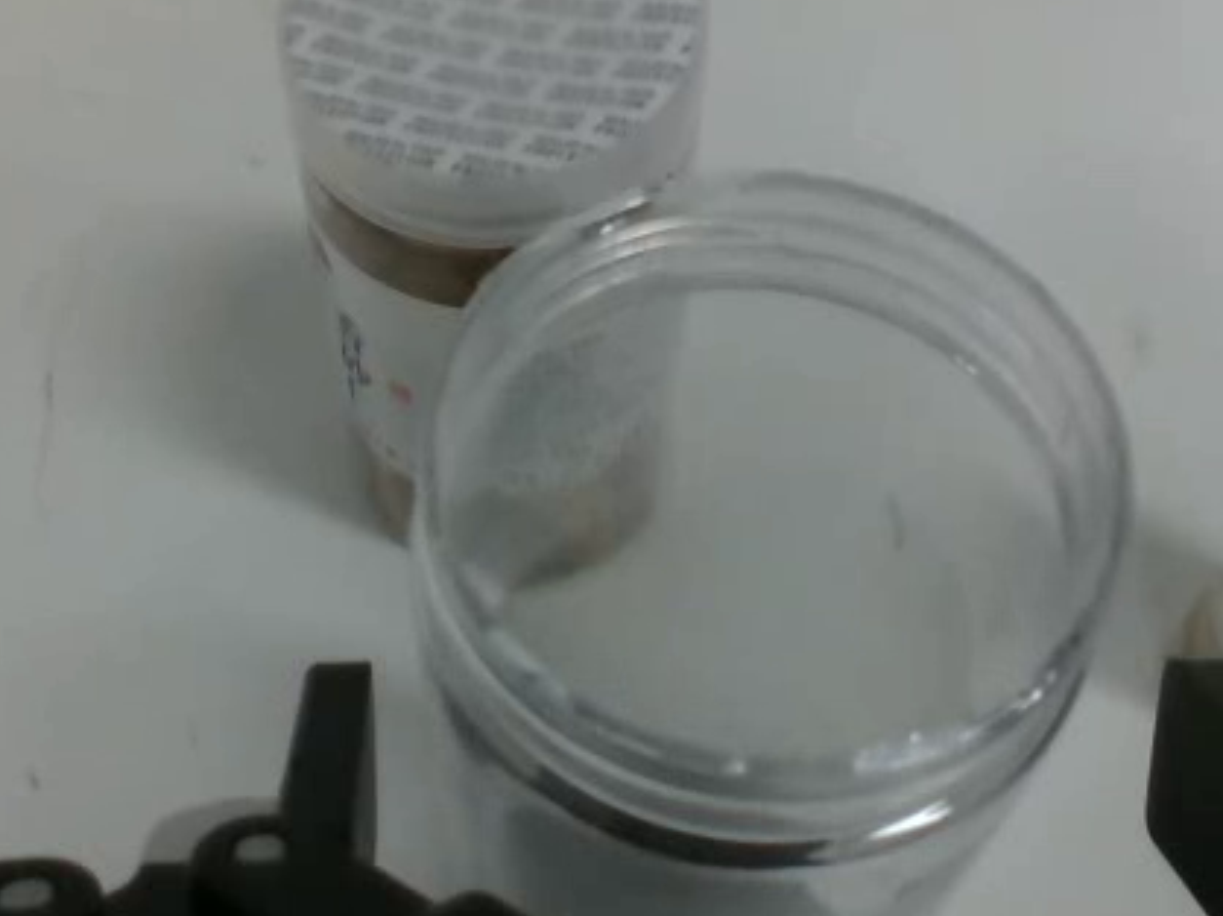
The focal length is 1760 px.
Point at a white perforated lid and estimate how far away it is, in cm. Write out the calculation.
Position in the image: (495, 24)
Edges: (285, 54), (703, 54)
Size in the image = 703 - 285 = 418 px
Real size ~ 6.1 cm
Depth = focal length * real size / size in the image = 1760 * 6.1 / 418 = 25.7 cm
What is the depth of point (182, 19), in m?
0.420
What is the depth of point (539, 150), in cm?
24.9
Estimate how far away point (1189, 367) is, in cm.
36.6
